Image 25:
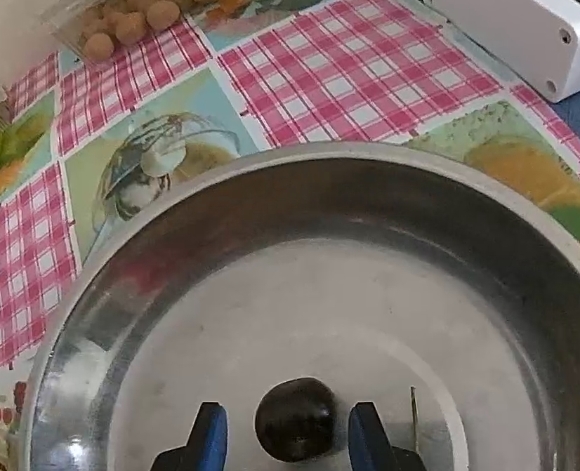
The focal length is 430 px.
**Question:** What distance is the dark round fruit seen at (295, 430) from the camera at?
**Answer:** 12.7 cm

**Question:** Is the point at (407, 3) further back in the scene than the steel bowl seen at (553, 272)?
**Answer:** yep

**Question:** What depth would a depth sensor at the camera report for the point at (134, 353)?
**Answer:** 17.2 cm

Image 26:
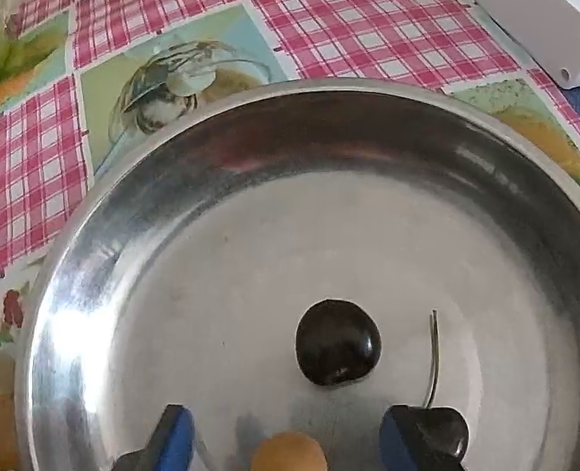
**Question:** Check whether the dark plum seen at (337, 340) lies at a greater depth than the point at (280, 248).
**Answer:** nope

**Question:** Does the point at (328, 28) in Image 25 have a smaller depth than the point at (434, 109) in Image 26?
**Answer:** nope

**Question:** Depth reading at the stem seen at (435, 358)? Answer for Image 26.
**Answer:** 14.9 cm

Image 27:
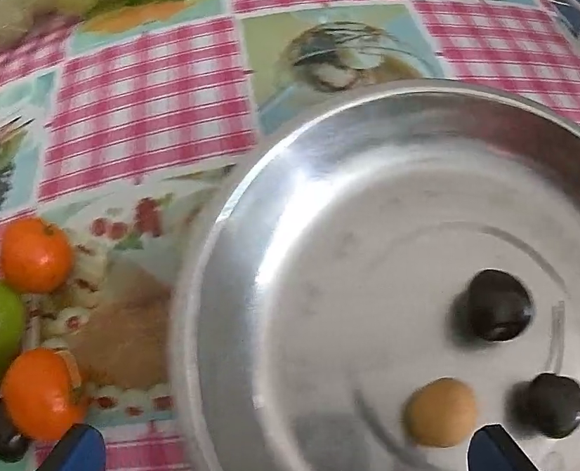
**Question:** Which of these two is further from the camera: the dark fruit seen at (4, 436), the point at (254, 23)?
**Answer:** the point at (254, 23)

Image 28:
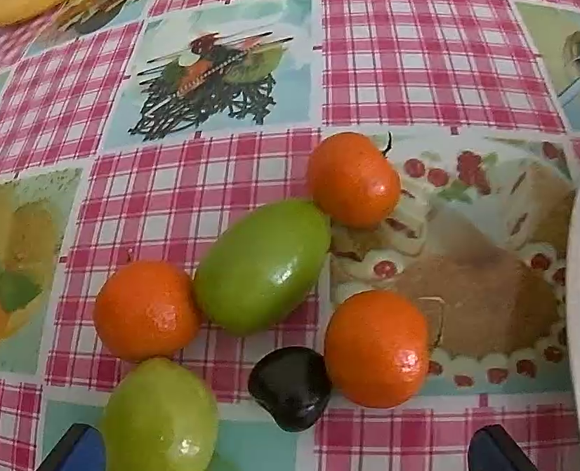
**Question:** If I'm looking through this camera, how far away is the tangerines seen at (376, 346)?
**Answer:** 11.8 cm

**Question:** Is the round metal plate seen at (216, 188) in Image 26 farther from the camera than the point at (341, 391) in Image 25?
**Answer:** yep

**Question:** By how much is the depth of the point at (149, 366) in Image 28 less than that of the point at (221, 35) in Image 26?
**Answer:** 11.0 cm

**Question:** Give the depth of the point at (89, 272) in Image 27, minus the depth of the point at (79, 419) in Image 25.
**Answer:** 3.1 cm

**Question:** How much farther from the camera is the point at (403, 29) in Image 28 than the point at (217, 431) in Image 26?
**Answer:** 7.5 cm

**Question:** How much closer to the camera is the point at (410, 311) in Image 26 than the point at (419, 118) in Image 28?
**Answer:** 3.2 cm

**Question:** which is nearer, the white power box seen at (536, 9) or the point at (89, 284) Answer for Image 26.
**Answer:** the point at (89, 284)

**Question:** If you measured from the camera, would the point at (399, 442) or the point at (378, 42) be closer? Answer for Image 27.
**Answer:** the point at (399, 442)

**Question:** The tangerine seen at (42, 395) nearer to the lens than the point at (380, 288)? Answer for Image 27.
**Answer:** yep

